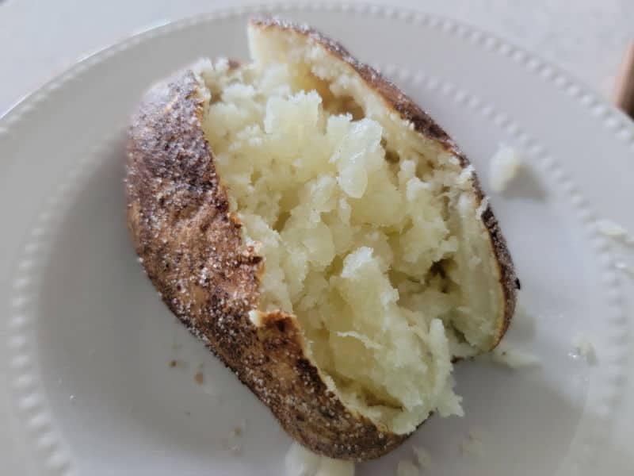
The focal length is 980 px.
[request] does the camera sit more than 0.14 meters from the spot at column 251, row 281
[reply] Yes.
[request] Estimate the camera's range to the potato crumb at pixel column 503, row 167.
[reply] About 0.302 meters.
[request] How far into the scene is the baked potato at pixel column 316, row 236, counting from the camera?
[reply] About 0.251 meters.
[request] Give me the depth of the spot at column 192, row 191.
[reply] About 0.252 meters.
[request] What's the z-distance of the spot at column 184, row 257 from the camera?
[reply] About 0.253 meters.
